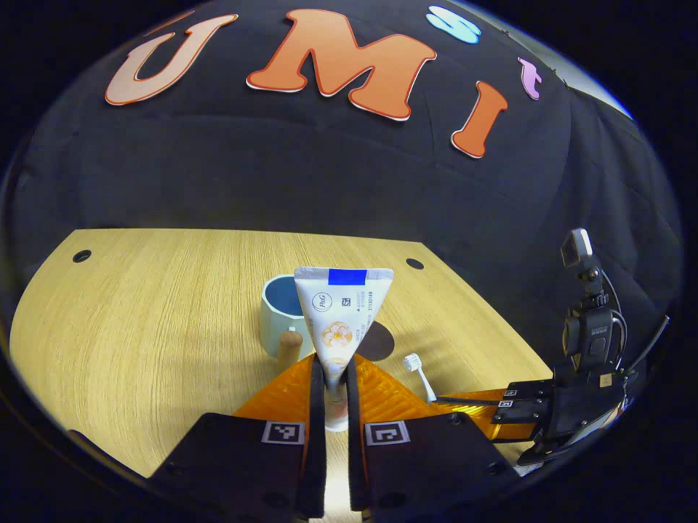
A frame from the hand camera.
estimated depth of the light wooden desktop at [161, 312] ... 10.5 in
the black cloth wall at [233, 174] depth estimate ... 17.3 in
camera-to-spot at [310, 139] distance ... 17.6 in
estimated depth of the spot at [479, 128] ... 20.9 in
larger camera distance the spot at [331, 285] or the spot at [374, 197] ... the spot at [374, 197]
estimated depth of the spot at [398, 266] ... 24.5 in
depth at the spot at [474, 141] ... 22.0 in
